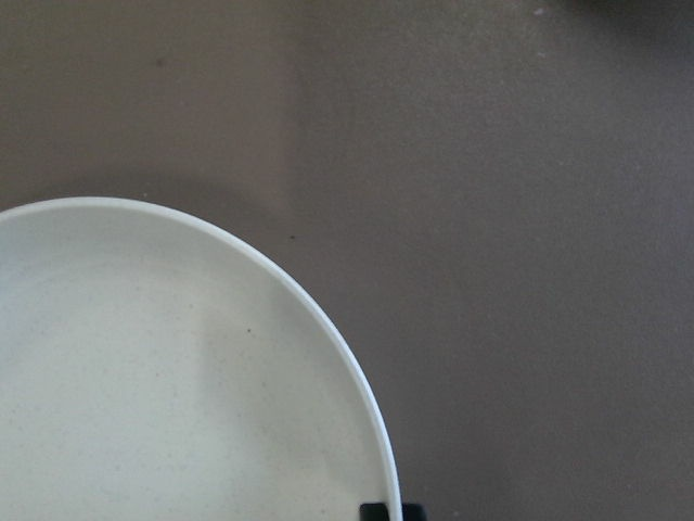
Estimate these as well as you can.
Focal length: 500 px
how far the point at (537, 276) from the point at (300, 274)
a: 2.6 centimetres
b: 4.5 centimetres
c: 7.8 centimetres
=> c
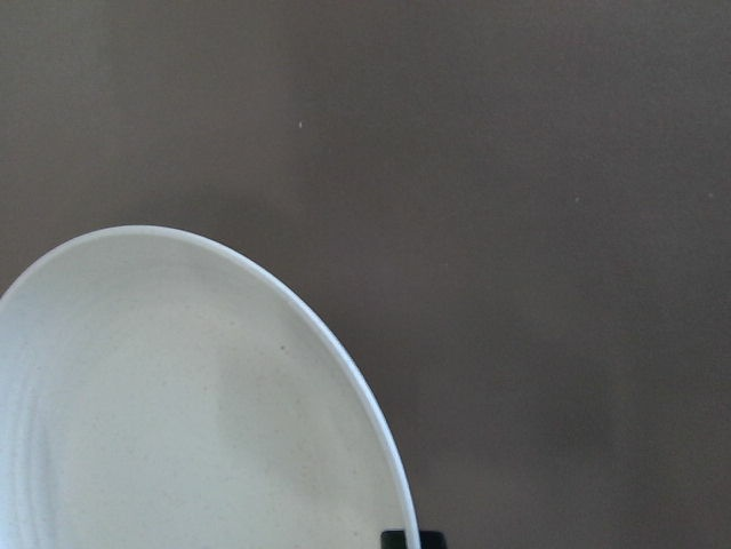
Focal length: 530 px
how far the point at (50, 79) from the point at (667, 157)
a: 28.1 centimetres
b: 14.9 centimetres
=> a
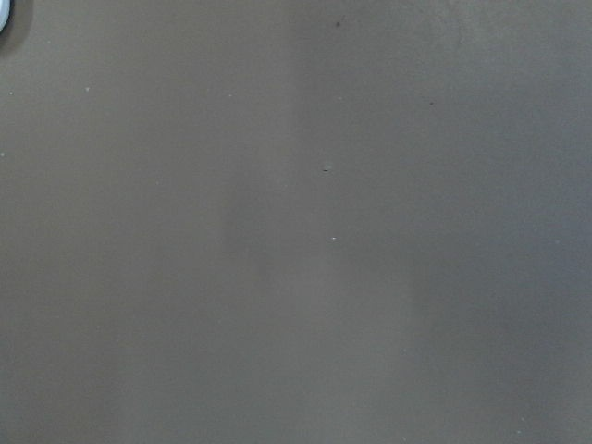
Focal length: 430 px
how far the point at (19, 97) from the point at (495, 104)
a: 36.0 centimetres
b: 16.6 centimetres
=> a
